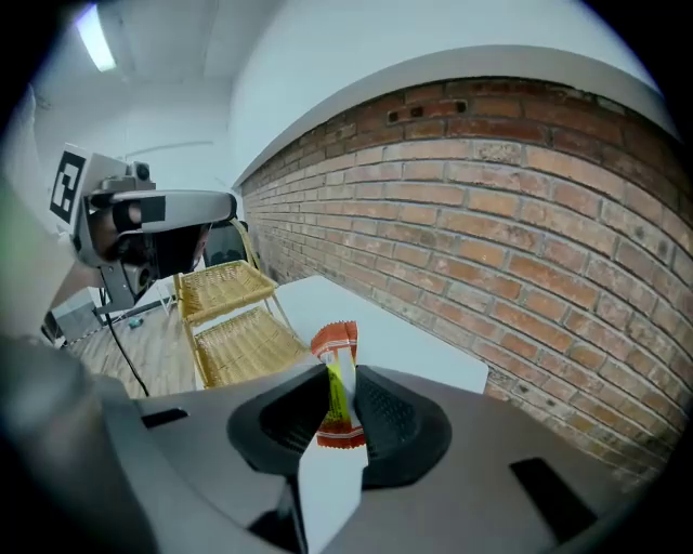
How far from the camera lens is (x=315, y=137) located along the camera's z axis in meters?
0.585

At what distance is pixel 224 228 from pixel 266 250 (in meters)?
0.494

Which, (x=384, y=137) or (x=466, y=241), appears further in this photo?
(x=384, y=137)

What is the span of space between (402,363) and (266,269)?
5.383 feet

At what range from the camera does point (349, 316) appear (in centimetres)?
54.9

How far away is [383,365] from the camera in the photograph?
14.77 inches

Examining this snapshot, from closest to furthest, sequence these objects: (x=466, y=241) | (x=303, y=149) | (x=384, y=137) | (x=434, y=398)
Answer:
(x=434, y=398) → (x=466, y=241) → (x=384, y=137) → (x=303, y=149)

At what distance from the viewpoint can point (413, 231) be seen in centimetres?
43.1

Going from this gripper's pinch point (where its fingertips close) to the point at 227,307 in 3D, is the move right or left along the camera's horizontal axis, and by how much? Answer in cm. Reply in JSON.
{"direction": "left", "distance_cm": 16.7}

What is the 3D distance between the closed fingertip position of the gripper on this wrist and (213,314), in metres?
0.207

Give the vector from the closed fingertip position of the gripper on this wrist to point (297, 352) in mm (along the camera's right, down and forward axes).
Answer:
(-101, 97, 251)

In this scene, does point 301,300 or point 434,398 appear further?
point 301,300

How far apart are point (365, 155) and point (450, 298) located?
0.523 metres

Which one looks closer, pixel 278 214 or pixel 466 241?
pixel 466 241

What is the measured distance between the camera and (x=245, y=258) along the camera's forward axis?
1489 millimetres

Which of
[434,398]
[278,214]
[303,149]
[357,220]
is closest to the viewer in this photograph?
[434,398]

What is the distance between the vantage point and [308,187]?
73.3cm

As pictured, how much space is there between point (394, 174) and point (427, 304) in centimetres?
40.0

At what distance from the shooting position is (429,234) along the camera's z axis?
1.309ft

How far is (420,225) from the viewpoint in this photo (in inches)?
16.26

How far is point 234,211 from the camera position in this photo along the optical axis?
118 mm

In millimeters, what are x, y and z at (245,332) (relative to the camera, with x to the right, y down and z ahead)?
(-281, 129, 417)

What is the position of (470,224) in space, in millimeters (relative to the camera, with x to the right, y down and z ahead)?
(298, -149, 315)

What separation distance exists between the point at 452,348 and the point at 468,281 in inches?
8.12

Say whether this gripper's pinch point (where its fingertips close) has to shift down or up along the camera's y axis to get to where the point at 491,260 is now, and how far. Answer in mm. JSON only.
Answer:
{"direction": "up", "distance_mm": 116}

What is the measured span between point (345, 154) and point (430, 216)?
1.311 ft

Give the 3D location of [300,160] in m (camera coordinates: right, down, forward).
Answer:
(-0.227, -0.663, 0.713)
